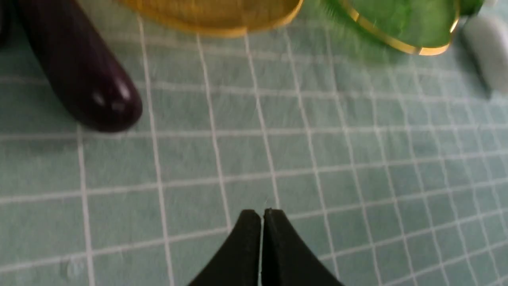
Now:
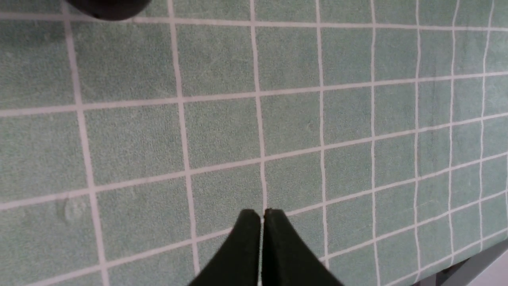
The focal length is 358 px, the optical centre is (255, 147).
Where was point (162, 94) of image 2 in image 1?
[146, 182]
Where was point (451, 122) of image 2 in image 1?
[394, 197]
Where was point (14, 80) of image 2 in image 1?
[41, 174]
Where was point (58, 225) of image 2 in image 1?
[61, 284]
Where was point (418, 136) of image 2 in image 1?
[365, 211]
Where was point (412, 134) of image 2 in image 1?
[360, 208]
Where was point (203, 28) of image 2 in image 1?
[176, 135]
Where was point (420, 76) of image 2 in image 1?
[355, 164]
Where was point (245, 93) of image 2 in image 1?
[211, 178]
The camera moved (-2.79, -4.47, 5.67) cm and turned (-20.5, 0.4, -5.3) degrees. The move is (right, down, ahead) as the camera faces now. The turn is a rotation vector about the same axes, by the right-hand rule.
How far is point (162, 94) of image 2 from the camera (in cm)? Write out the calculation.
In image 1: (146, 182)
Lens distortion: small
Without the rotation = (146, 182) rotated by (20.5, -0.4, 5.3) degrees = (143, 41)
Parallax in y = 41 − 94 = -53 px
Pixels from centre = 41 − 147 = -106 px
Depth = (focal length × move down − pixels from centre × move ahead) ÷ parallax = (358 × (-4.47) − (-106) × 5.67) ÷ (-53) = (-1600.26 − (-601.02)) ÷ (-53) = -999.24 ÷ (-53) = 18.9 cm
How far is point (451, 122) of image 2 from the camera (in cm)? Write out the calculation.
In image 1: (394, 197)
Lens distortion: small
Without the rotation = (394, 197) rotated by (20.5, -0.4, 5.3) degrees = (393, 80)
Parallax in x = 393 − 451 = -58 px
Pixels from centre = 393 − 255 = 138 px
Depth = (focal length × move right − pixels from centre × move ahead) ÷ parallax = (358 × (-2.79) − 138 × 5.67) ÷ (-58) = (-998.82 − 782.46) ÷ (-58) = -1781.28 ÷ (-58) = 30.7 cm
